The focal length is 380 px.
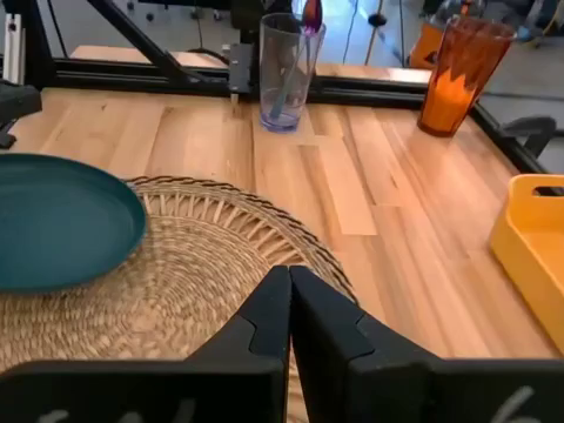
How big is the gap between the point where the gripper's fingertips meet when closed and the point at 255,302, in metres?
0.032

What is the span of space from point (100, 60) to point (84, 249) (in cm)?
43.7

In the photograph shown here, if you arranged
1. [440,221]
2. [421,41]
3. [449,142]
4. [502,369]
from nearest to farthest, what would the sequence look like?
1. [502,369]
2. [440,221]
3. [449,142]
4. [421,41]

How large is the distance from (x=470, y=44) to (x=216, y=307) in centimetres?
49.1

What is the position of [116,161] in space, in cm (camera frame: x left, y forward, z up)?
(20.9, 46.7, 6.3)

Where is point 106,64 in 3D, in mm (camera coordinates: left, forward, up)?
(296, 620, 248)

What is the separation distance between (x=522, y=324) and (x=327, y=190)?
0.794 feet

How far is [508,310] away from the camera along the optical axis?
38.2 centimetres

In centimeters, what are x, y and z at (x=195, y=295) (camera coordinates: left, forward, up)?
(7.8, 33.7, -7.6)

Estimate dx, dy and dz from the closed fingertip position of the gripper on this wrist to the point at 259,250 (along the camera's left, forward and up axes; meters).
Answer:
(0.027, 0.279, -0.021)

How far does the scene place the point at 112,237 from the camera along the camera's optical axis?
347mm

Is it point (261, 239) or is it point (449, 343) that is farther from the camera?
point (261, 239)

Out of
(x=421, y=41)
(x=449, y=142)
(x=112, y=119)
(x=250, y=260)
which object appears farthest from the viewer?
(x=421, y=41)

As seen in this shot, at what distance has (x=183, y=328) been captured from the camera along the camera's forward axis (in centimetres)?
31.2

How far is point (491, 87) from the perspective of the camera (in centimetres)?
303.6

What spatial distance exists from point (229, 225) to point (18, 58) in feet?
1.326

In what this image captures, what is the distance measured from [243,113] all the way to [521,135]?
1.418ft

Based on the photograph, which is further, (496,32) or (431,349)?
(496,32)

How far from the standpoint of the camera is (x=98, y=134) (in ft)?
1.657

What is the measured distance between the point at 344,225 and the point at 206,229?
0.156 metres

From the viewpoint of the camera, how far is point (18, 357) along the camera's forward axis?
0.898 ft

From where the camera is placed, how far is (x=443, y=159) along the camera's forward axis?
57.5cm

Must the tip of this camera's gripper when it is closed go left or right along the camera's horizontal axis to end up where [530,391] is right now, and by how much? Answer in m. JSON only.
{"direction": "right", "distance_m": 0.021}

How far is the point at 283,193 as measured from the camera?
46.7 centimetres

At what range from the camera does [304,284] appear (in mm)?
90

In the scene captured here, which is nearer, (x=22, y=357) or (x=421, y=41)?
(x=22, y=357)

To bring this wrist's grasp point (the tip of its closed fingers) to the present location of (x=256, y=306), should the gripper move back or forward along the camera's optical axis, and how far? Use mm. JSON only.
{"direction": "back", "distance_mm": 33}
